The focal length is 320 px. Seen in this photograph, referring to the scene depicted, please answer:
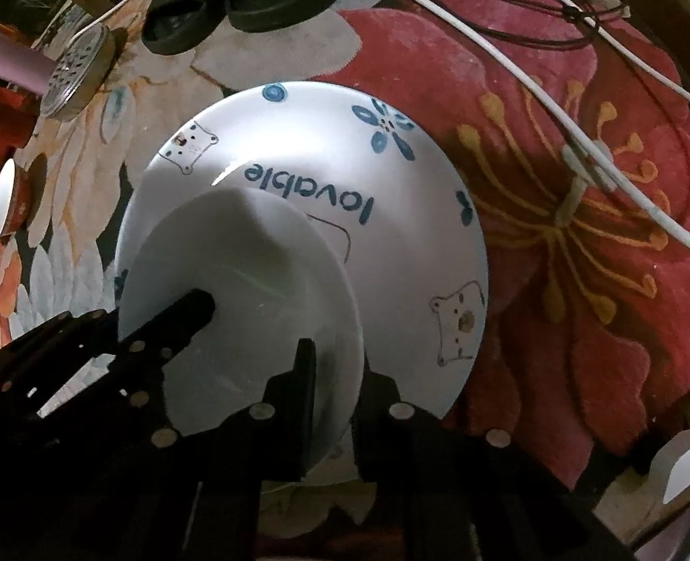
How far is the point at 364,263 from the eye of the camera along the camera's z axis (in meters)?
0.142

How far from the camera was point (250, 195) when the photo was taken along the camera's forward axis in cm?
10.5

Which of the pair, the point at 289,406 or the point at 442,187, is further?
the point at 442,187

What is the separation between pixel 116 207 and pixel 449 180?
25.6 cm

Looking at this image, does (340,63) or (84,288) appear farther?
(84,288)

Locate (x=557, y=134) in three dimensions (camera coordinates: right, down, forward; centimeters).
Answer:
(13.8, -9.2, 15.3)

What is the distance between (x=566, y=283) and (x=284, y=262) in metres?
0.156

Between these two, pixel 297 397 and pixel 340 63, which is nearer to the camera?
pixel 297 397

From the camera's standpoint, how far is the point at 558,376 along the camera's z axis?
15.1 centimetres

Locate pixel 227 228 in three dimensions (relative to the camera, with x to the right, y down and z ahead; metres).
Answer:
(-0.048, -0.021, 0.121)

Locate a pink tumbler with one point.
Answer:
(4, 59)

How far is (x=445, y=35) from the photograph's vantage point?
165 mm

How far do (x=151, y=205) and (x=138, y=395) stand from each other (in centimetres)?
10.8

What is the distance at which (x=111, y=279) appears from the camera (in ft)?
0.693

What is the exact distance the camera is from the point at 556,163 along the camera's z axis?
0.153 metres

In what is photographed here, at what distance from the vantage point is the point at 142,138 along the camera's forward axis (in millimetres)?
209

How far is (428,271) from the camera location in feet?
0.426

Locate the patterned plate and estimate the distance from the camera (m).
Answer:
[382, 194], 0.138 m

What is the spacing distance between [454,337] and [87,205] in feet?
1.053
